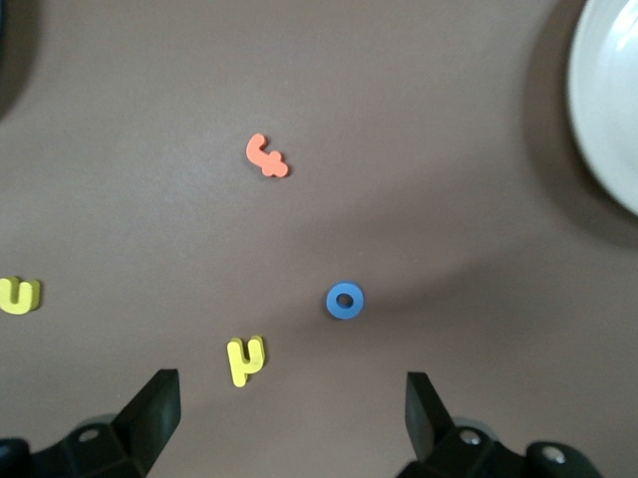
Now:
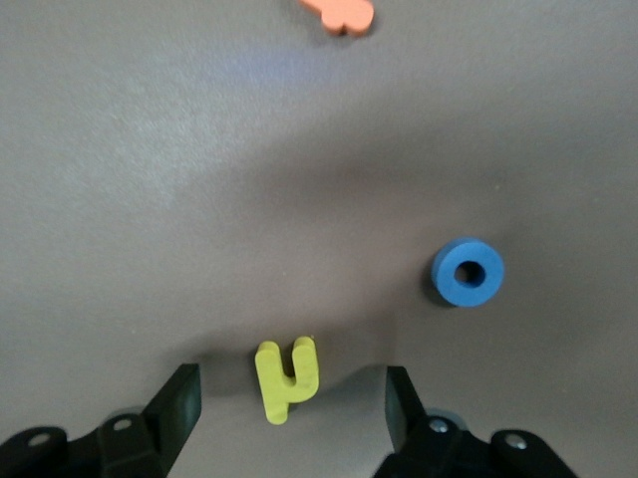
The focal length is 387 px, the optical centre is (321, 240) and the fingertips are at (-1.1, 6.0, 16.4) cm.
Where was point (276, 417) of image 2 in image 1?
[239, 382]
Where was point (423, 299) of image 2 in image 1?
[321, 314]
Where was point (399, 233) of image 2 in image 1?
[306, 278]
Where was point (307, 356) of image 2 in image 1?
[256, 346]
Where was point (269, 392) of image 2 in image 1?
[235, 368]
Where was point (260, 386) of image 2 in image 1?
[230, 365]
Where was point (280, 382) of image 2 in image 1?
[241, 362]
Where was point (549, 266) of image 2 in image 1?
[392, 296]
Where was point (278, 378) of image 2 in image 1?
[240, 359]
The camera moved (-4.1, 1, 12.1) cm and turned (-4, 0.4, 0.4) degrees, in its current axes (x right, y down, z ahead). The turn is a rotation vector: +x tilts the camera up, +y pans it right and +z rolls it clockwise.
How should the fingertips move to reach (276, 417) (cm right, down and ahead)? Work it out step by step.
Same point in image 1: (239, 382)
Lens distortion: small
With the camera's turn undone = (239, 382) rotated by (4, -0.4, -0.4) degrees = (239, 353)
Shift in y = 353 - 417 = -64 px
Pixels from centre = 353 - 240 = 113 px
Depth = (focal length * move down - pixels from centre * move ahead) / shift = (387 * 1 - 113 * 12.1) / (-64) = (387 - 1367.3) / (-64) = -980.3 / (-64) = 15.3 cm
Right of the camera = (x - centre x) * depth / focal length = (276 - 321) * 15.3 / 387 = -1.8 cm
Down from the camera = (y - centre y) * depth / focal length = (417 - 240) * 15.3 / 387 = 7.0 cm
Offset = (right, down, depth) - fingertips = (-1.8, 7.0, 15.3) - (-1.1, 6.0, 16.4) = (-0.7, 1.0, -1.1) cm
Between the fingers? maybe
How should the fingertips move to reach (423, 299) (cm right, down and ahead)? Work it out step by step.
Same point in image 1: (321, 314)
Lens distortion: small
With the camera's turn undone = (321, 314) rotated by (4, -0.4, -0.4) degrees = (319, 286)
Shift in x = 319 - 423 = -104 px
Pixels from centre = 319 - 321 = -2 px
Depth = (focal length * move right - pixels from centre * move ahead) / shift = (387 * (-4.1) - (-2) * 12.1) / (-104) = (-1586.7 - (-24.2)) / (-104) = -1562.5 / (-104) = 15.0 cm
Right of the camera = (x - centre x) * depth / focal length = (423 - 321) * 15.0 / 387 = 4.0 cm
Down from the camera = (y - centre y) * depth / focal length = (299 - 240) * 15.0 / 387 = 2.3 cm
Offset = (right, down, depth) - fingertips = (4.0, 2.3, 15.0) - (-1.1, 6.0, 16.4) = (5.1, -3.7, -1.4) cm
Between the fingers? no
